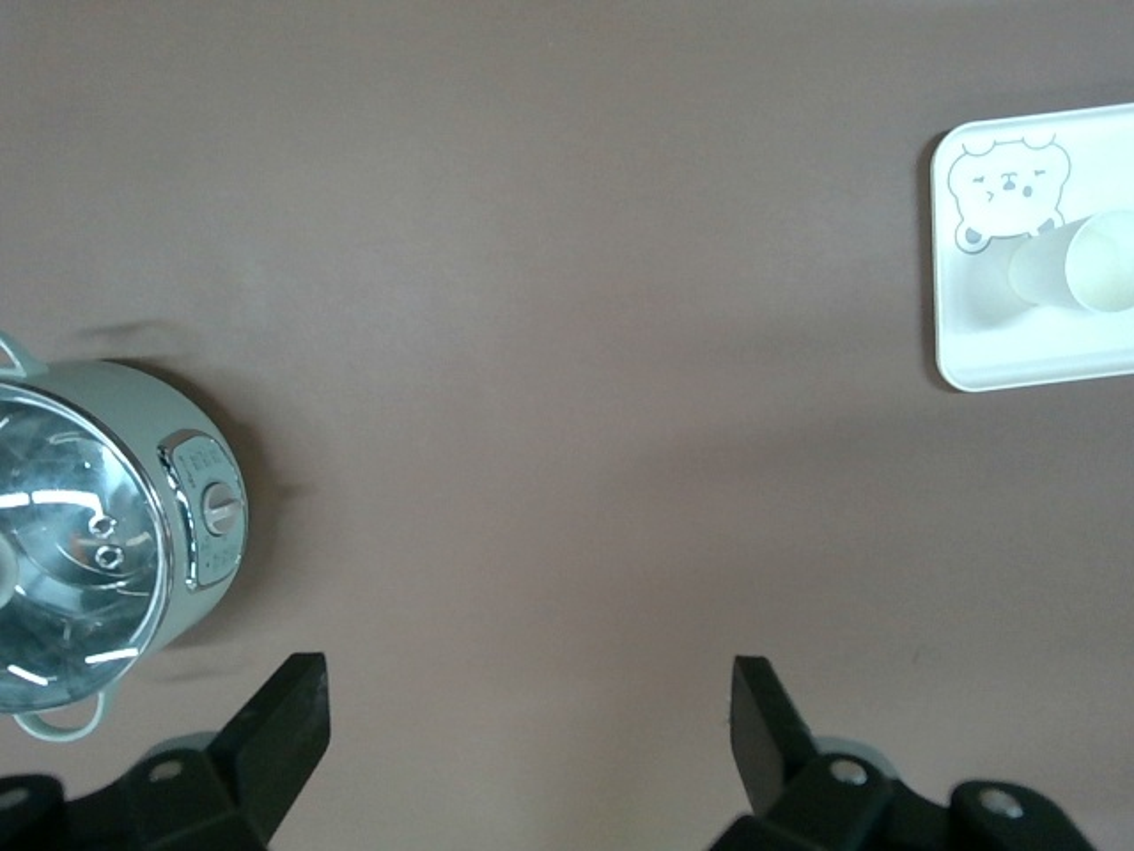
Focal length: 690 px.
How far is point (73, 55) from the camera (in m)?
0.545
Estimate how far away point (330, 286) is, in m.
0.578
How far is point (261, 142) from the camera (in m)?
0.558
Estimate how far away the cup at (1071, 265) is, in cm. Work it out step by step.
Physical size ≈ 6.2 cm
Opposite edges: (1071, 224), (1071, 307)
Size in the image = 307 − 224 = 83 px
Distance = focal length × physical size ÷ size in the image = 690 × 6.2 ÷ 83 = 51.5 cm
